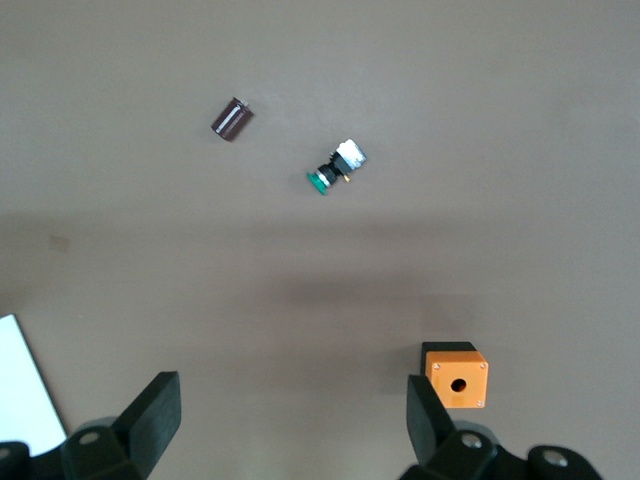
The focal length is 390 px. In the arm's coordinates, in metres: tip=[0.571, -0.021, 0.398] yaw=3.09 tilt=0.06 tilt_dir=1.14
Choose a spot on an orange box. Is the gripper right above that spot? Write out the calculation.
Orange box: at (456, 374)
Spot straight below the gripper: (318, 234)
Gap right in the picture: about 0.190 m
Gap up in the picture: about -0.190 m
Picture right, in the arm's axes = (cos(yaw), sin(yaw)) = (cos(3.09), sin(3.09)) = (-0.999, 0.052)
Picture up, in the arm's axes = (-sin(yaw), cos(yaw)) = (-0.052, -0.999)
Move = gap right * picture right + gap up * picture up = 0.190 * (-0.999, 0.052) + (-0.190) * (-0.052, -0.999) = (-0.180, 0.200) m
Goal = tip + move = (0.571, -0.021) + (-0.180, 0.200) = (0.391, 0.179) m
Length of the move = sqrt((-0.180)^2 + 0.200^2) = 0.269 m
Lined up (within 0.02 m)? 0.269 >= 0.02, so no
